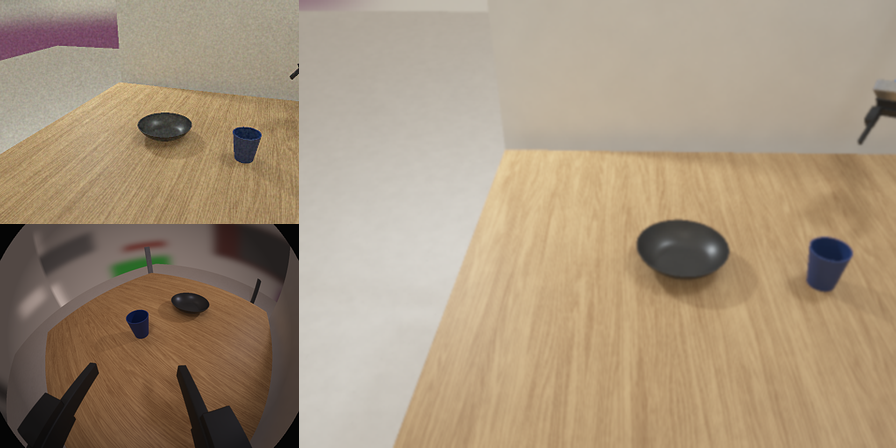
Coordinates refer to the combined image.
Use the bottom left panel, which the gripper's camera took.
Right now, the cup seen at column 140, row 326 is 233mm from the gripper tips.
